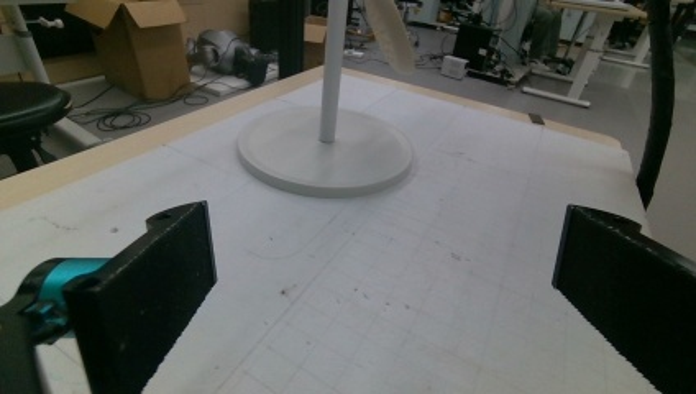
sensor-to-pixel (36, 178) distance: 13.3 inches
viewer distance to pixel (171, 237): 3.0 inches
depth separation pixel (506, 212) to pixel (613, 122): 94.6 inches
